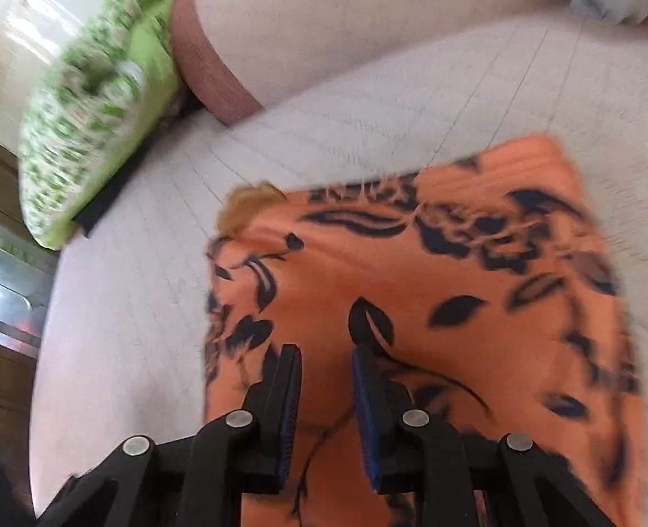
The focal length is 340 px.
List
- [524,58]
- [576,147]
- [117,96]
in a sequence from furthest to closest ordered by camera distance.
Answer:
[117,96] > [524,58] > [576,147]

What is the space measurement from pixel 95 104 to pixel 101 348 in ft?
1.028

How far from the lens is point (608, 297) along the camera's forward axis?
103mm

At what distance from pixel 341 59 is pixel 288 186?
20.1cm

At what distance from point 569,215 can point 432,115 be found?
167 millimetres

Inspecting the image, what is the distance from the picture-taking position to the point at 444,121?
0.806ft

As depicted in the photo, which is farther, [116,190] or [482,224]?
[116,190]

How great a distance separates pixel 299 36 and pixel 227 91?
0.431 feet

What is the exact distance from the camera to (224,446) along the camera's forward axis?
0.065 m

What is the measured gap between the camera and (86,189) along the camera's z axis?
438 mm

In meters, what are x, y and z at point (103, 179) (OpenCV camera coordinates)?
(-0.352, -0.133, 0.448)

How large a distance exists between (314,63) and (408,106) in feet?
0.574

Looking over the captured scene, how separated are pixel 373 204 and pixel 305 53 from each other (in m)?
0.302

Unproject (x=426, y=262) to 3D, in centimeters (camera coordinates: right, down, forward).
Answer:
(4.7, 0.0, 15.1)

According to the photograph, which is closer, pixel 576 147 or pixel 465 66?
pixel 576 147

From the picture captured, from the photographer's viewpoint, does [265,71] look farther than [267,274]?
Yes

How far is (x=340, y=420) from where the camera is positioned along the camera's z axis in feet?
0.450

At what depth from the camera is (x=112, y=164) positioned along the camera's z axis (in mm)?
428

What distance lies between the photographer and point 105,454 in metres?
0.284

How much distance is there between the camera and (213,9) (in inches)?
13.28

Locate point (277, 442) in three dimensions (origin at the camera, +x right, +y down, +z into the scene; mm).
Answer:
(-11, 42, 71)

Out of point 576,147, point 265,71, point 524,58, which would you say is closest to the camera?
point 576,147

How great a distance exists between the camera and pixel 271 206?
200 mm
